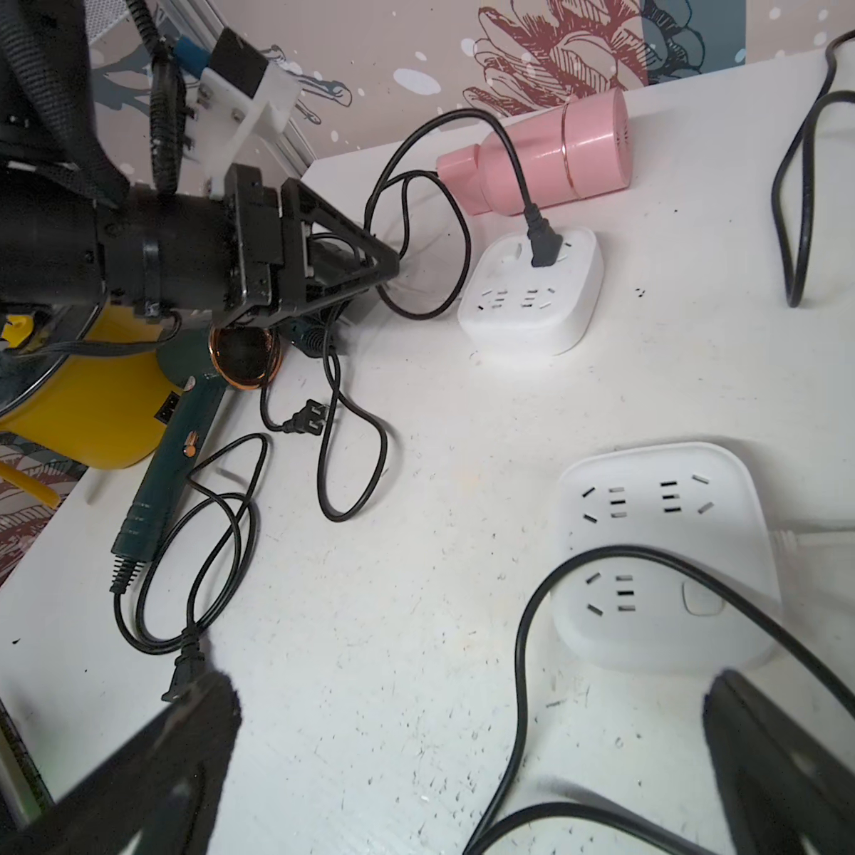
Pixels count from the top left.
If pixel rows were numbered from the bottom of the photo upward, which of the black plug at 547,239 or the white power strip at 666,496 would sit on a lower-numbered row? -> the white power strip
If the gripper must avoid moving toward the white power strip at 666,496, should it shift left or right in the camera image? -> left
